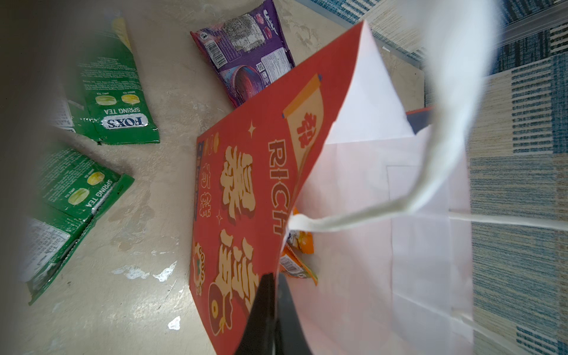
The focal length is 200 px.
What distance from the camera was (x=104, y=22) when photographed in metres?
0.23

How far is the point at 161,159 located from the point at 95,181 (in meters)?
0.07

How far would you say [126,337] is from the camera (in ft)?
0.84

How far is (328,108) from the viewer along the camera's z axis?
0.258ft

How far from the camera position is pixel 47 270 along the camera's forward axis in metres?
0.20

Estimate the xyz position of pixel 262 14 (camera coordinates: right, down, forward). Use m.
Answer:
(-0.018, -0.248, 0.334)

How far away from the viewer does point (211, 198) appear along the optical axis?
19.7cm

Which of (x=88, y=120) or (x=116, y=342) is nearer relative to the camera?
(x=88, y=120)

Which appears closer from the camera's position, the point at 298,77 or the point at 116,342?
the point at 298,77

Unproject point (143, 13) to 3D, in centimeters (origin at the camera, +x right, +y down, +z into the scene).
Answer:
(-17.6, -20.1, 26.9)

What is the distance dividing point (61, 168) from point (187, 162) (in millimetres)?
128

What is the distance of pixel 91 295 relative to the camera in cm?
23.9

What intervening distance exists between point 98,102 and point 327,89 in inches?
10.24

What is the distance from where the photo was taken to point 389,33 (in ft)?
1.80

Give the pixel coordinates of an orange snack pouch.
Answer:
(296, 261)

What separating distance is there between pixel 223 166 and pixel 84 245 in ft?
0.69

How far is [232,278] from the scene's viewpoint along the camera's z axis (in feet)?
0.45

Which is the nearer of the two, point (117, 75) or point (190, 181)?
point (117, 75)
